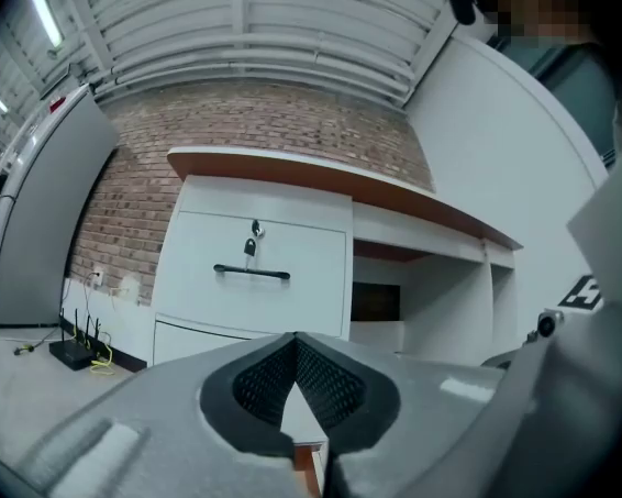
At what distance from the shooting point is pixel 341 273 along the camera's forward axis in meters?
0.28

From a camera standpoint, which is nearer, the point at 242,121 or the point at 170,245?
the point at 170,245

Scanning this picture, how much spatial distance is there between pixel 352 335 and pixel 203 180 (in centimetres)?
75.1

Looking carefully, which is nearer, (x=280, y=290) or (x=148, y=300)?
(x=280, y=290)

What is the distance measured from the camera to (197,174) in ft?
0.86

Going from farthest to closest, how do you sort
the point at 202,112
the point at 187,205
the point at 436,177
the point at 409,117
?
1. the point at 409,117
2. the point at 436,177
3. the point at 202,112
4. the point at 187,205

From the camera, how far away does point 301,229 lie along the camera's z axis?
280mm

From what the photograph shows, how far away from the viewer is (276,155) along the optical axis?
237 mm

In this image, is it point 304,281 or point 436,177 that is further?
point 436,177

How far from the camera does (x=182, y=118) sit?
2.992ft

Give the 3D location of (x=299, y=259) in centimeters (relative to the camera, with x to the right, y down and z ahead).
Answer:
(-1.8, 1.8, 26.5)

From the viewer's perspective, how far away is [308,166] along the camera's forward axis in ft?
0.83

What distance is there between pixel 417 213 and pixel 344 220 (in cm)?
19.5

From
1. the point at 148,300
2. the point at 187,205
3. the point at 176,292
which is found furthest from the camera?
the point at 148,300

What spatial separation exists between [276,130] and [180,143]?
695 millimetres

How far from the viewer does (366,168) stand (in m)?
1.10

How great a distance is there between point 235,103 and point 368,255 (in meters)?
1.55

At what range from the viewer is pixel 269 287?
244 millimetres

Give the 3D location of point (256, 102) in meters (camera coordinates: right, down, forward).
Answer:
(-0.427, -1.233, 1.085)

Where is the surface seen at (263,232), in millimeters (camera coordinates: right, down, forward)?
(-78, -27, 262)

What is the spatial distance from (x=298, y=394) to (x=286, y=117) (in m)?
1.54

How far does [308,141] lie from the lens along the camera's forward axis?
1.06m

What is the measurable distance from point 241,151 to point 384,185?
0.25 m
